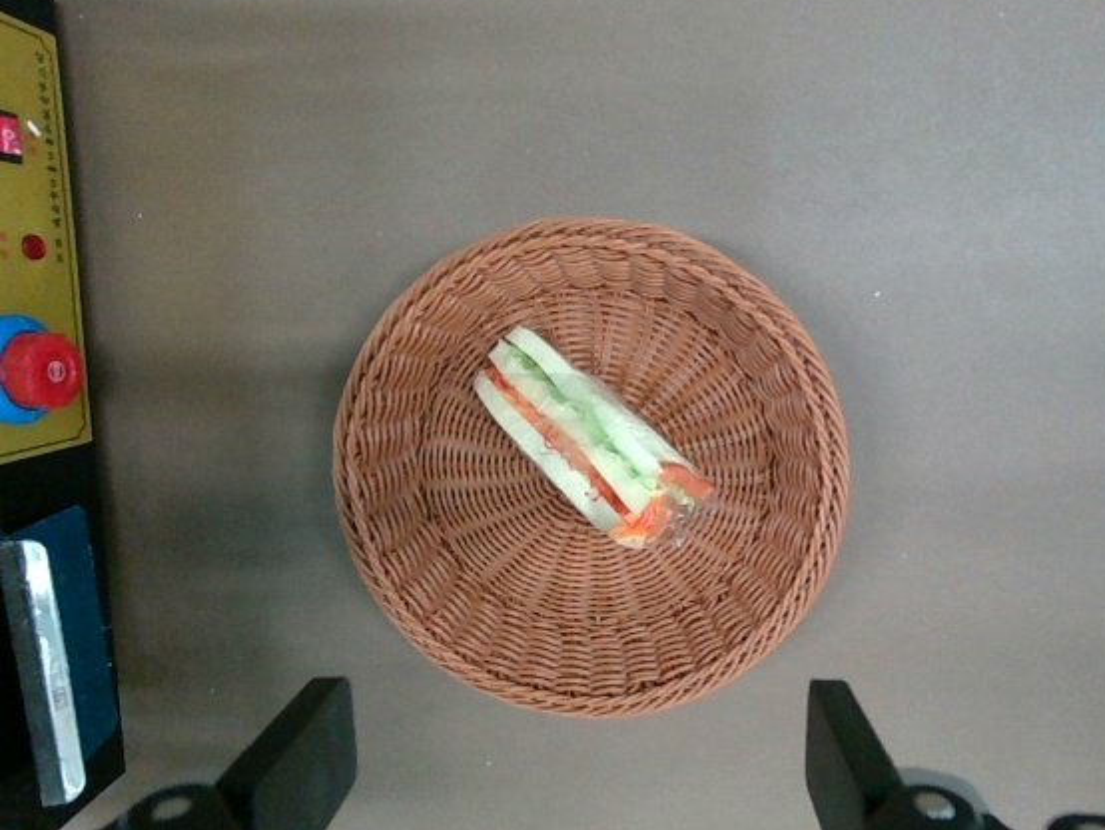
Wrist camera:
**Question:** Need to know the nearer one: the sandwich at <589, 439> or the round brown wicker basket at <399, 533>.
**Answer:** The sandwich.

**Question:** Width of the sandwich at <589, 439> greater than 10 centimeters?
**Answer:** Nope.

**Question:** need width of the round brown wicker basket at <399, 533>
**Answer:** 29.0 centimeters.

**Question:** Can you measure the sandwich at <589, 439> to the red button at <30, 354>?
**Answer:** 29.3 centimeters.

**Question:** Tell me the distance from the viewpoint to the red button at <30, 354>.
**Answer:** 39.7 centimeters.

